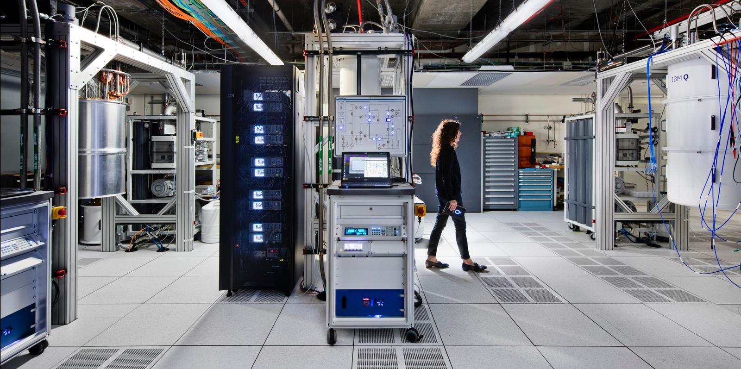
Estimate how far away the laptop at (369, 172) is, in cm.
273.6
